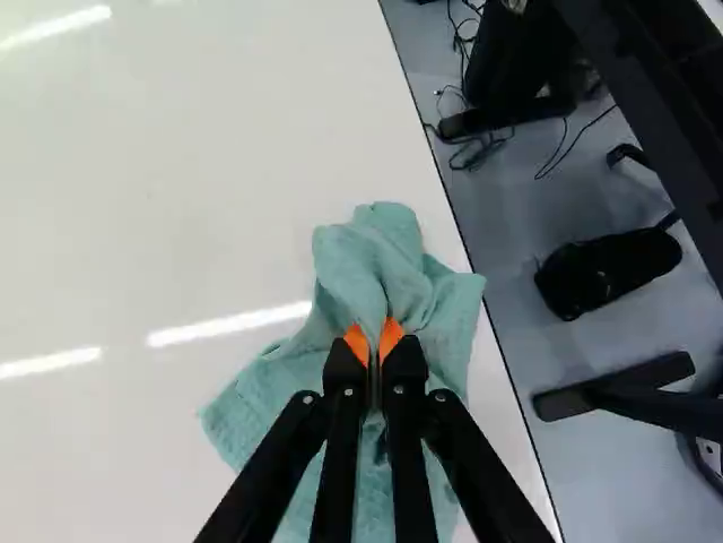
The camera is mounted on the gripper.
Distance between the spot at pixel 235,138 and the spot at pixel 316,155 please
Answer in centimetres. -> 8.0 centimetres
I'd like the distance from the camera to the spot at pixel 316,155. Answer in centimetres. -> 24.9 centimetres
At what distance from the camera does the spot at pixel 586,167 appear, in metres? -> 1.122 metres
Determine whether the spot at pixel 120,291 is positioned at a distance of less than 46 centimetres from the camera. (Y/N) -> Y
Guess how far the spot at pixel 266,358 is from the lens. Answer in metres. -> 0.201 metres
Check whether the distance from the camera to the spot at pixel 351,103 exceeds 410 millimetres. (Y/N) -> N
